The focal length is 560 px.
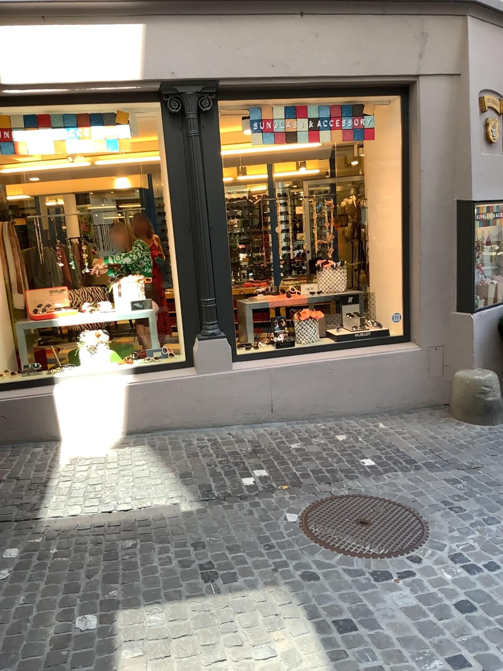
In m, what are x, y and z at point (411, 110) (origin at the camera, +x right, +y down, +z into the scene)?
(1.34, -1.88, 4.72)

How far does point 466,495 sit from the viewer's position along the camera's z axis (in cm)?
354

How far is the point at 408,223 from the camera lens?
4914 mm

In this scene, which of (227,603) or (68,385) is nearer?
(227,603)

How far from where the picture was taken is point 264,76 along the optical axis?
4.34 m

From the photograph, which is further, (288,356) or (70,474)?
(288,356)

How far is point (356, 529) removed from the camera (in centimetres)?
313

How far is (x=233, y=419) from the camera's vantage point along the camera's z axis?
4879 millimetres

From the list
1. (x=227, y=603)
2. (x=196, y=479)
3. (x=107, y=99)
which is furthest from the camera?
(x=107, y=99)

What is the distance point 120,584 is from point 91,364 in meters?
2.32

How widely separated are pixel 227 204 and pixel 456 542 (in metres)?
3.24

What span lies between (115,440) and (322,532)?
6.92 feet

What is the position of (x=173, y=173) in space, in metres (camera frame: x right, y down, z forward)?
(-0.64, -1.29, 4.49)

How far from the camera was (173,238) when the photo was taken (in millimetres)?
4613

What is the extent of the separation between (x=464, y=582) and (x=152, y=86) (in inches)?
151

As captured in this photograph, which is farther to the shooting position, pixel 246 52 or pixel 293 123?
pixel 293 123

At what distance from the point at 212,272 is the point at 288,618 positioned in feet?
9.70

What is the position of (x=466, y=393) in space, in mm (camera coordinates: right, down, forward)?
(1823, 508, 4777)

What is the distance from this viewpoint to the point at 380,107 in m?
4.92

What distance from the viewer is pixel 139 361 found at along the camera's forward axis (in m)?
4.85

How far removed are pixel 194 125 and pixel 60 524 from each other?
10.0 feet

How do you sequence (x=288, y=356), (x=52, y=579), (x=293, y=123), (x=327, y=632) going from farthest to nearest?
1. (x=288, y=356)
2. (x=293, y=123)
3. (x=52, y=579)
4. (x=327, y=632)

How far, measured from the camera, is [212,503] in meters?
3.51
